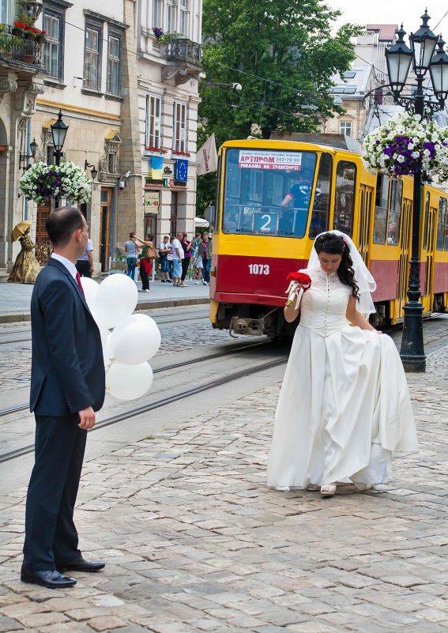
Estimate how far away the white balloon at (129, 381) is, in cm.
568.8
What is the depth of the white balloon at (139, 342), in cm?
557.4
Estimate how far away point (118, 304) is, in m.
5.645
